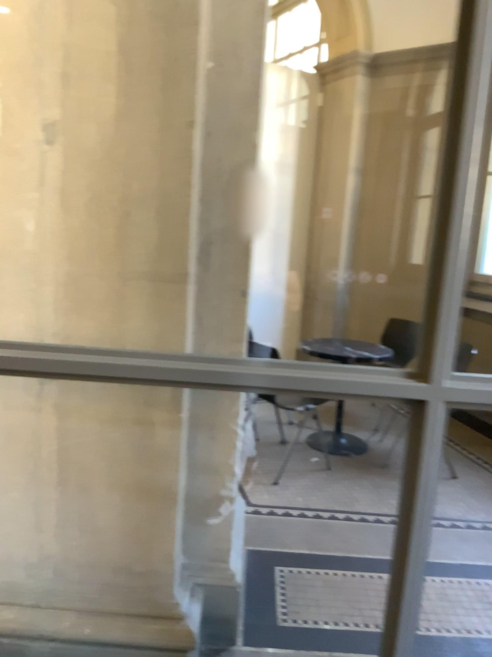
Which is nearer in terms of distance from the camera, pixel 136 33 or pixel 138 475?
pixel 136 33

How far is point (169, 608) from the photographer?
5.94 feet

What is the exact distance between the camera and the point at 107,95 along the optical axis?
5.19ft

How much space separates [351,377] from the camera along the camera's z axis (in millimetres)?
1277

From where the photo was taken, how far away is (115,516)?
180 centimetres

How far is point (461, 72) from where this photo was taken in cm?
118

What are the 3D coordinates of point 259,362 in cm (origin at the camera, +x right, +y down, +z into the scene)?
(3, 8, 132)

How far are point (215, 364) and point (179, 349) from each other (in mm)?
434

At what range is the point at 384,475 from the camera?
3.50 meters

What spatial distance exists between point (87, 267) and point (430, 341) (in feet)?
3.31

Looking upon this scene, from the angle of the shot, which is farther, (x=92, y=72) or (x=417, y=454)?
(x=92, y=72)

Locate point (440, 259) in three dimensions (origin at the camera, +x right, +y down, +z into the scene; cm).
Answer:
(44, -15, 126)

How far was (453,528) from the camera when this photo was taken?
291cm

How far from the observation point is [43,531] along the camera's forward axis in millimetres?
1815

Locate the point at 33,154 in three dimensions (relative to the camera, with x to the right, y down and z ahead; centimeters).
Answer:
(-62, -50, 161)

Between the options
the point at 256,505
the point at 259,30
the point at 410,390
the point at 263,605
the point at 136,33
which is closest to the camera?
the point at 410,390

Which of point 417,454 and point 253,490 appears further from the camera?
point 253,490

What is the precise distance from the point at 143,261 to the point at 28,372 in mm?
509

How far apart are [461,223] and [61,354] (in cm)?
95

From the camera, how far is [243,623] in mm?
2109

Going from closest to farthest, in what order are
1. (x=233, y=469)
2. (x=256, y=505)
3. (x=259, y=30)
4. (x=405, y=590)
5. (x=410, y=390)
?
1. (x=410, y=390)
2. (x=405, y=590)
3. (x=259, y=30)
4. (x=233, y=469)
5. (x=256, y=505)

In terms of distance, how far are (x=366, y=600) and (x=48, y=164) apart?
204 cm

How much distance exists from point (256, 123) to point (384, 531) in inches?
83.7
